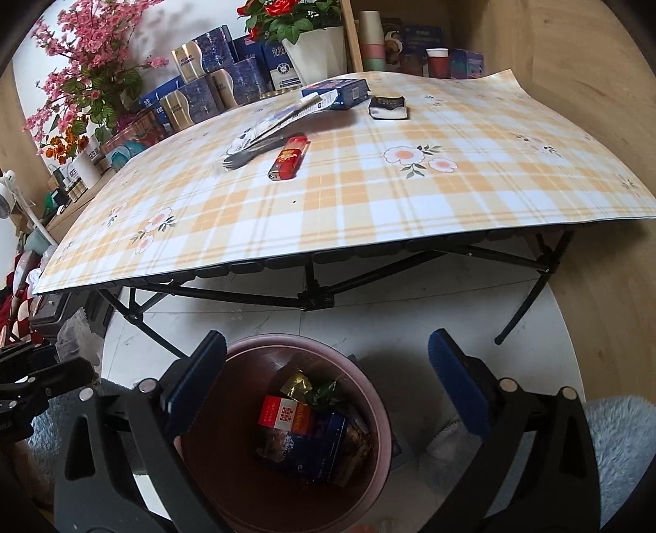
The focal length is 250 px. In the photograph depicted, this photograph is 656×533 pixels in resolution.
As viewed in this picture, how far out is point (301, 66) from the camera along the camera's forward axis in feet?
1.693

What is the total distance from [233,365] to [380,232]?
26.5cm

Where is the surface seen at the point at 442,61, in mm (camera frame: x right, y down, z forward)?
(314, -556, 476)

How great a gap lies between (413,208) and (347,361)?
17.3 cm

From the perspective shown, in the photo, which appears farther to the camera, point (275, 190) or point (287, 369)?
point (287, 369)

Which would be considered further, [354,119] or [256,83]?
[256,83]

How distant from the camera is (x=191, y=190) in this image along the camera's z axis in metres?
0.257

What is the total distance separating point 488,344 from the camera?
20.81 inches

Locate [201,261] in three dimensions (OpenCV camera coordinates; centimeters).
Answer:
(-9.4, -0.1, 17.1)

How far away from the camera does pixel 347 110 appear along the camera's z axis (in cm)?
33.7

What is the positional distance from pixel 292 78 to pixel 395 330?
88.9 centimetres

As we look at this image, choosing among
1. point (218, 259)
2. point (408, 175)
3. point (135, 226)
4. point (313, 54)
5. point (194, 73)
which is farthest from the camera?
point (194, 73)

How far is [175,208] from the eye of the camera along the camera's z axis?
239mm

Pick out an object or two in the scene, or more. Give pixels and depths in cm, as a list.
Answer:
- red lighter (288, 158): 22.9 cm
- plaid folding table (369, 213): 16.9 cm
- round pink bin (381, 435): 19.7 cm

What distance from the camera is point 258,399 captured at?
36.7 cm

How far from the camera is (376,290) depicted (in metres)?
0.705

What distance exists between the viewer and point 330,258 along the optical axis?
0.161 metres

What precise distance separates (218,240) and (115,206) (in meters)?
0.333
